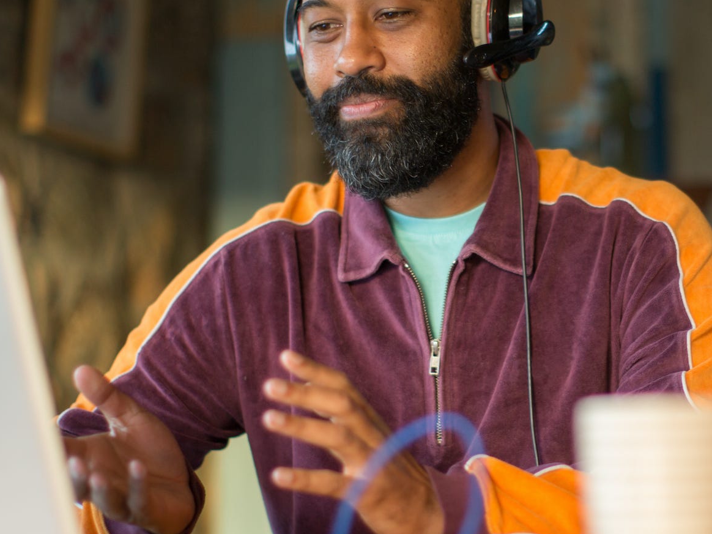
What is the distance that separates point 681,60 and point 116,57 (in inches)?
52.4

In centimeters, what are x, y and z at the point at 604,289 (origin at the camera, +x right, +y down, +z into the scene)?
(29, 3, 145)

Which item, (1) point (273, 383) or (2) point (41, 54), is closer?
(1) point (273, 383)

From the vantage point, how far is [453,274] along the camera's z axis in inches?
58.3

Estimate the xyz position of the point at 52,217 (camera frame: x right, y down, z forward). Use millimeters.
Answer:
(-644, -107, 2812)

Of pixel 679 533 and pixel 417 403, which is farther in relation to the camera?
pixel 417 403

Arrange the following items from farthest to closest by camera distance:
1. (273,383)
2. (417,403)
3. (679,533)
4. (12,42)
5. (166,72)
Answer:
(166,72) > (12,42) > (417,403) > (273,383) > (679,533)

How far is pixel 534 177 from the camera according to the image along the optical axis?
5.20 ft

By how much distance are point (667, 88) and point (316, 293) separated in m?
1.73

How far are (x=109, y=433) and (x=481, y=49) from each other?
647 millimetres

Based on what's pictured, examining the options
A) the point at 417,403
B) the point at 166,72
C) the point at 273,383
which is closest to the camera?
the point at 273,383

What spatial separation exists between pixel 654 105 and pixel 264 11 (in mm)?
1084

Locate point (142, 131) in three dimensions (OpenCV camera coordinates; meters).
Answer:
(-0.52, -0.33, 3.19)

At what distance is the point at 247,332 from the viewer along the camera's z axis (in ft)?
5.06

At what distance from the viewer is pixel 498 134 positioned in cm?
169

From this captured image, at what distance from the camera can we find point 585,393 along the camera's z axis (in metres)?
1.43

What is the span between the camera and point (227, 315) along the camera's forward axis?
5.10 ft

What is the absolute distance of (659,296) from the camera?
1.38 m

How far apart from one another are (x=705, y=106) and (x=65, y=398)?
1610 mm

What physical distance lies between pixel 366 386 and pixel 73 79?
1561 millimetres

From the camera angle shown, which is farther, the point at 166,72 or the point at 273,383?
the point at 166,72

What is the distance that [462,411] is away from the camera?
1453mm

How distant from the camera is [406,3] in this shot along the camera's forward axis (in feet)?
5.26
